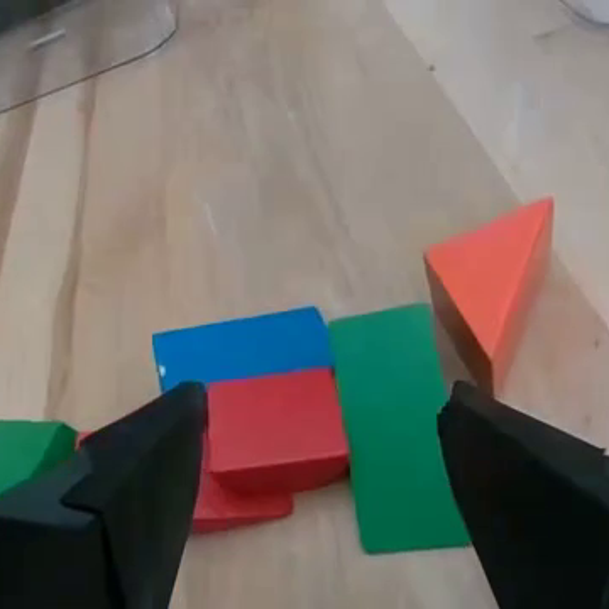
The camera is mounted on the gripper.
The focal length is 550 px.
1. From this camera angle, which side of the orange wedge at (494, 279) should you avoid searching to find the long green block at (396, 425): left or right?
1: right
2: left
1
2. From the viewpoint of someone standing in front of the camera but facing away from the lens, on which side, right or left, does the red block at (271, 425) sit relative to the orange wedge at (494, 279)?
1: left
2: right
1
3. In a left-right mirrored copy of the photo, which side of the long green block at (396, 425) is the blue block at (242, 345) on, left or right?
1: right
2: left
1
